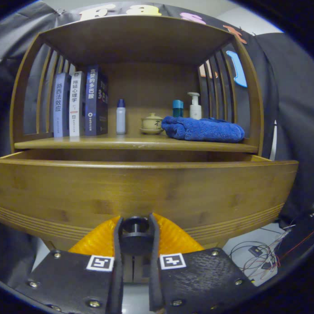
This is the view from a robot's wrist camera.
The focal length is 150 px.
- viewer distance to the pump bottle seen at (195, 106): 499 mm
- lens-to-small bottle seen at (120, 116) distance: 463 mm
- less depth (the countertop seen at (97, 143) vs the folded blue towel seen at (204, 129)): the countertop
